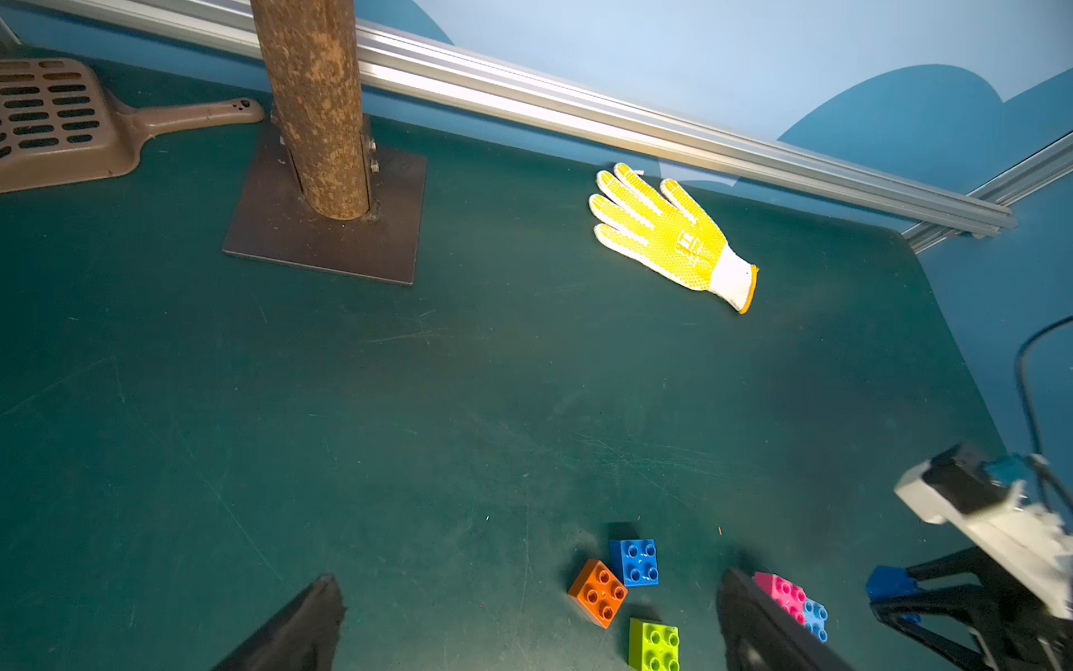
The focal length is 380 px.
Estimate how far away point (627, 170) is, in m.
0.451
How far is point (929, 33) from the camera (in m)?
0.374
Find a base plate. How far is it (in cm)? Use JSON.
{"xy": [277, 231], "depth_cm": 31.2}
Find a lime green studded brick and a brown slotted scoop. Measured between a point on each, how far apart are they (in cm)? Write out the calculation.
Lime green studded brick: at (654, 639), depth ≈ 28.2 cm
Brown slotted scoop: at (102, 133), depth ≈ 28.1 cm
Offset in the image plane ≈ 54.6 cm
Depth offset = 28.2 - 28.1 = 0.1 cm
Straight-line distance = √(offset in the image plane² + depth offset²) = √(54.6² + 0.1²) = 54.6 cm
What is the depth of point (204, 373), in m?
0.265
